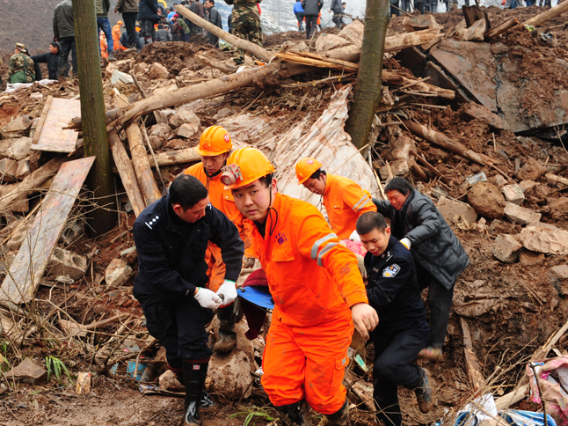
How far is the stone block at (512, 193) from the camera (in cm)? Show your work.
Edge pixels: (501, 192), (523, 192)
Actual span: about 28.4 cm
Apparent span = 523 - 501 = 22 px
Focal length: about 470 px
Distance from the camera = focal length * actual span / apparent span = 470 * 28.4 / 22 = 606.7 cm
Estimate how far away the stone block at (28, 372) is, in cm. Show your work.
Edge pixels: (5, 373), (45, 379)
Actual span: about 32.5 cm
Apparent span = sqrt((45 - 5)^2 + (379 - 373)^2) = 40 px
Distance from the camera = focal length * actual span / apparent span = 470 * 32.5 / 40 = 381.9 cm
